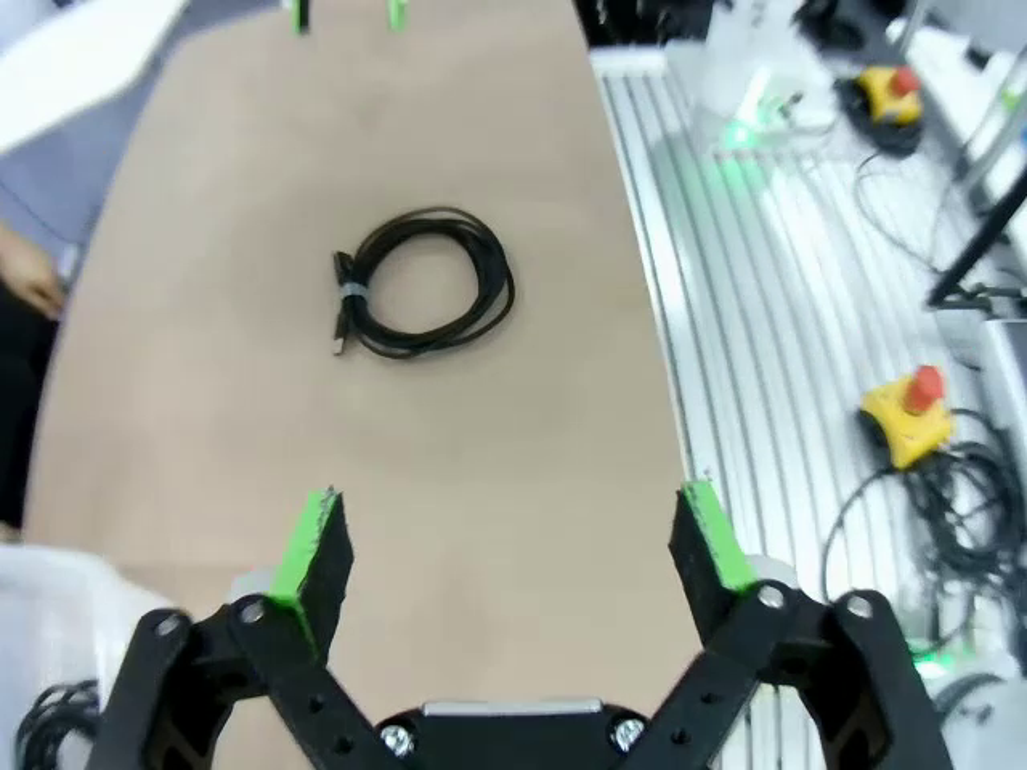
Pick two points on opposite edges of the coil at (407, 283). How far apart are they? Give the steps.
Physical span ~ 14.3 cm
Opposite edges: (337, 283), (512, 283)
Span in the image = 512 - 337 = 175 px
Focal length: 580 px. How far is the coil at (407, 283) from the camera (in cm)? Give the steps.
Depth = focal length * physical span / span in the image = 580 * 14.3 / 175 = 47.4 cm
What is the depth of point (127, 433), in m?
0.438
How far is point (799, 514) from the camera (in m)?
0.514
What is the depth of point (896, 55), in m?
0.699
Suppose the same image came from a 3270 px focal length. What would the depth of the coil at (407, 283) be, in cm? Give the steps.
Depth = focal length * physical span / span in the image = 3270 * 14.3 / 175 = 267.2 cm
